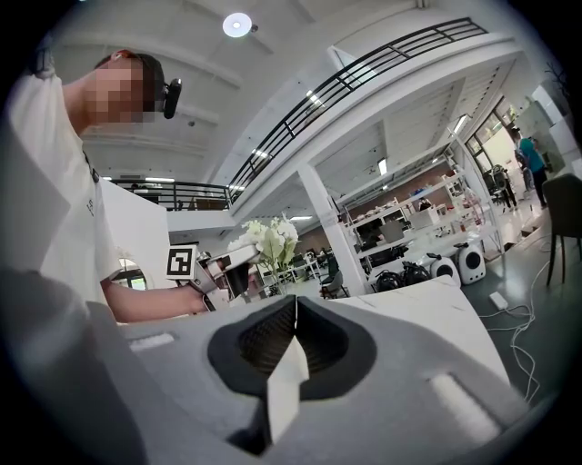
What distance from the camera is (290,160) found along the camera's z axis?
2.233 m

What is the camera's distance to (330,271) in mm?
3158

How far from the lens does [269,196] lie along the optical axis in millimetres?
2725

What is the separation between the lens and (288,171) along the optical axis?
2.281 m

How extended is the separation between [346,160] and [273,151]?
67.27 inches

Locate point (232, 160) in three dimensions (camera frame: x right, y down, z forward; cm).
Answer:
(-285.4, -315.8, 561.0)

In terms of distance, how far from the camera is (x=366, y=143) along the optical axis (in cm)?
238.9

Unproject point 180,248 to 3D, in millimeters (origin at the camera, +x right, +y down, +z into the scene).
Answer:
(-217, 37, 217)

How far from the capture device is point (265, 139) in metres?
2.749

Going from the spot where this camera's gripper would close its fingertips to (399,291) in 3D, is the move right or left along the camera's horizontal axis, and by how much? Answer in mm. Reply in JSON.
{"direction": "right", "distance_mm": 489}

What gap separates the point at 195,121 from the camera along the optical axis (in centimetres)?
307.8

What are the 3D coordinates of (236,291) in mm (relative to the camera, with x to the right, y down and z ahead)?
(-135, 145, 293)

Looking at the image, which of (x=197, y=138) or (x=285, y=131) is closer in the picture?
(x=285, y=131)

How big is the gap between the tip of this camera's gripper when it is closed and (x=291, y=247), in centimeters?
20.1

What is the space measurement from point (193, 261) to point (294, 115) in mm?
3395

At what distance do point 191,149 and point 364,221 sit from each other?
5.976 metres

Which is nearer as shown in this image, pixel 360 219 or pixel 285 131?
pixel 360 219

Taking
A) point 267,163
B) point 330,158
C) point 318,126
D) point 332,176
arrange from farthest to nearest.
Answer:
point 332,176
point 267,163
point 330,158
point 318,126

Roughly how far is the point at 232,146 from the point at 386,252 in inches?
192.91

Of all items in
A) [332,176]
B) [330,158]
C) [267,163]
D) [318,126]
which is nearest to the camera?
[318,126]

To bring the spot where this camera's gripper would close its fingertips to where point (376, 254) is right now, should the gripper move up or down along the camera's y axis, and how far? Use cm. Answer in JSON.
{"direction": "down", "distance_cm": 42.5}

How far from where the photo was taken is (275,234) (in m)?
0.277

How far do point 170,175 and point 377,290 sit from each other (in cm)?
764.9

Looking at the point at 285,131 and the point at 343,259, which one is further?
the point at 285,131

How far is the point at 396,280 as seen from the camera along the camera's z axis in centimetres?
133.7

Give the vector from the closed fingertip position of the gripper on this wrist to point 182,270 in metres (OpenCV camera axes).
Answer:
(-0.197, 0.022, 0.097)

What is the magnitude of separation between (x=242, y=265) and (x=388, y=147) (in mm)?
3457
